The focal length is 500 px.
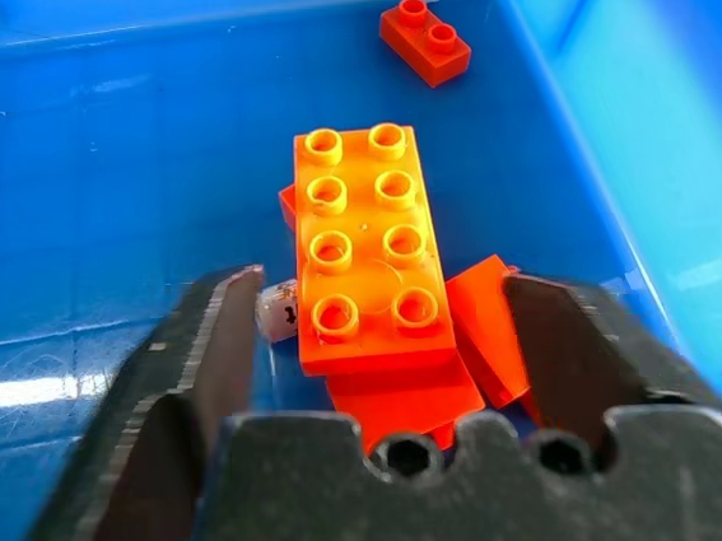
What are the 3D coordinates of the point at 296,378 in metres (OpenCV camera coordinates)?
(-0.016, 0.026, 0.123)

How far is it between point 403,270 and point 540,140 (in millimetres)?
86

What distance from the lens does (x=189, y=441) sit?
6.5 centimetres

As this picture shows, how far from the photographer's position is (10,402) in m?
0.122

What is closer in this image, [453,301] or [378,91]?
[453,301]

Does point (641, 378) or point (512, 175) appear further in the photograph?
point (512, 175)

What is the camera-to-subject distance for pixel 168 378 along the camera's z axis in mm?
64

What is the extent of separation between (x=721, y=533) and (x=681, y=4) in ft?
0.361

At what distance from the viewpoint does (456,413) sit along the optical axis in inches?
3.97

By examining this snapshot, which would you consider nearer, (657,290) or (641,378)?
(641,378)

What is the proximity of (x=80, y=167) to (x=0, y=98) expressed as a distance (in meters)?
0.046

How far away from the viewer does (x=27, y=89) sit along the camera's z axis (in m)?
0.171

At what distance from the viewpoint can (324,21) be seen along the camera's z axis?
0.605 feet

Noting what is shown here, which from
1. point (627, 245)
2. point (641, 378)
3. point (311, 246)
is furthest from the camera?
point (627, 245)

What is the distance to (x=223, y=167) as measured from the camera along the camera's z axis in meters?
0.155

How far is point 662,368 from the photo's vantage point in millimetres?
66

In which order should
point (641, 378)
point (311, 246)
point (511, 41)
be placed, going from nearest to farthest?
point (641, 378) < point (311, 246) < point (511, 41)

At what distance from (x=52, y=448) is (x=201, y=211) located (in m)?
0.072

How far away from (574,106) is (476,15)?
0.057 m

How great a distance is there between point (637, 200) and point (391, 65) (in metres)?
0.091

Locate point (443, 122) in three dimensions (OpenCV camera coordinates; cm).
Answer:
(2.7, -4.8, 16.6)

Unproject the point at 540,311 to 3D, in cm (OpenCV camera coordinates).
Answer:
(3.4, 0.8, 9.6)

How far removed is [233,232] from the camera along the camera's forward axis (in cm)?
14.4
